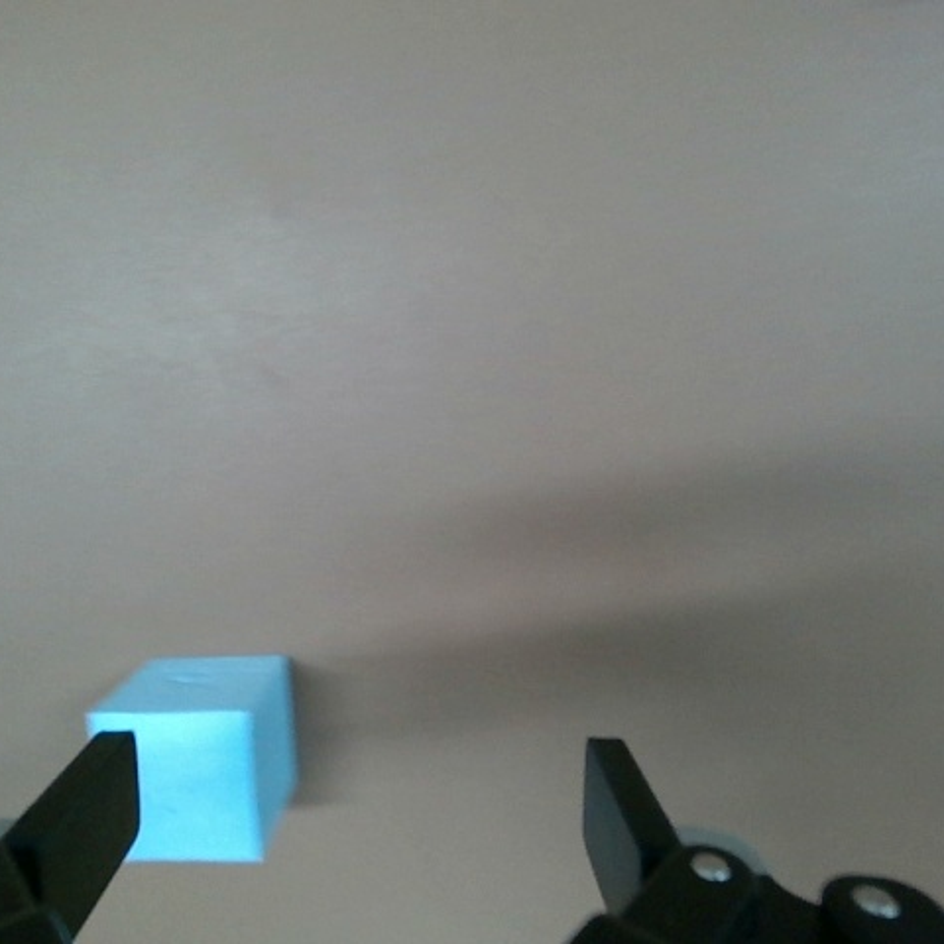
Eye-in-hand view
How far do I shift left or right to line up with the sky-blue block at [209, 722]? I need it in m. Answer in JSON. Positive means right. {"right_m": -0.063}
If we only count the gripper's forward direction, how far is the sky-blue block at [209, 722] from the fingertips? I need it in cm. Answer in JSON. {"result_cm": 10.6}
